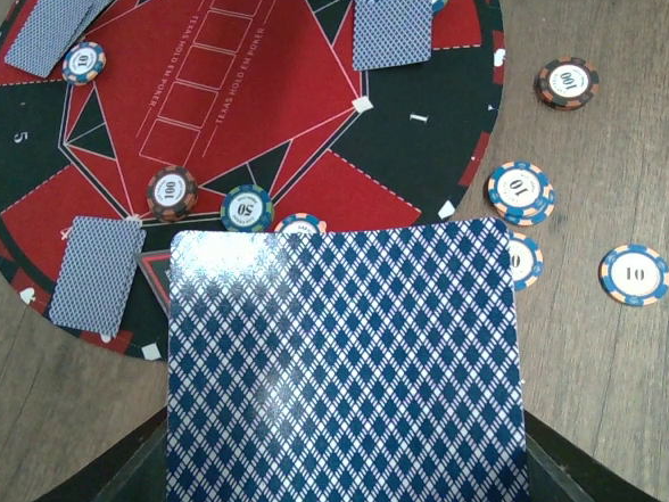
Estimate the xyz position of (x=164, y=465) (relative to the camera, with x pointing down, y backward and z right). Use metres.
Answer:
(0.036, -0.074, -0.029)

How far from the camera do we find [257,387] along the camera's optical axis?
74 mm

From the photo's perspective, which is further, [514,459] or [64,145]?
[64,145]

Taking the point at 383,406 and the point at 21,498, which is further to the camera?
the point at 21,498

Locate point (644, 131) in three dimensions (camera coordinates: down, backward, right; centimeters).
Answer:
(-8.3, -30.5, 21.5)

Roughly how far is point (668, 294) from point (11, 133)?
0.54 meters

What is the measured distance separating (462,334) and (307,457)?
0.03 meters

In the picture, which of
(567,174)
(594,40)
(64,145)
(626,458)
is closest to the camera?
(626,458)

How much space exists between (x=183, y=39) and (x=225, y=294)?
0.39 meters

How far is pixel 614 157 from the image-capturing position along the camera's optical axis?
0.30 m

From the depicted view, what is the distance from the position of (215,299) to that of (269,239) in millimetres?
14

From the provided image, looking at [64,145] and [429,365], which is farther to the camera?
[64,145]

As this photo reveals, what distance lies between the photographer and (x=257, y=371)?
0.245ft

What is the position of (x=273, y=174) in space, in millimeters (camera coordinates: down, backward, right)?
(-59, -348, -47)

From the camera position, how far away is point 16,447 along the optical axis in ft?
1.09

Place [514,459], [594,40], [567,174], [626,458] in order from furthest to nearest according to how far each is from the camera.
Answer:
1. [594,40]
2. [567,174]
3. [626,458]
4. [514,459]

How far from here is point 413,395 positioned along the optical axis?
0.236 feet

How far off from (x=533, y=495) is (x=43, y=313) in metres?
0.39

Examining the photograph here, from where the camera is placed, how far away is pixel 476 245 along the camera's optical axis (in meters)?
0.08

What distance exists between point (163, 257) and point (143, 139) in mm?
110

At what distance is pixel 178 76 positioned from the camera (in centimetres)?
39.0

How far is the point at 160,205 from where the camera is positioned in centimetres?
34.0

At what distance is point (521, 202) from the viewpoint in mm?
303
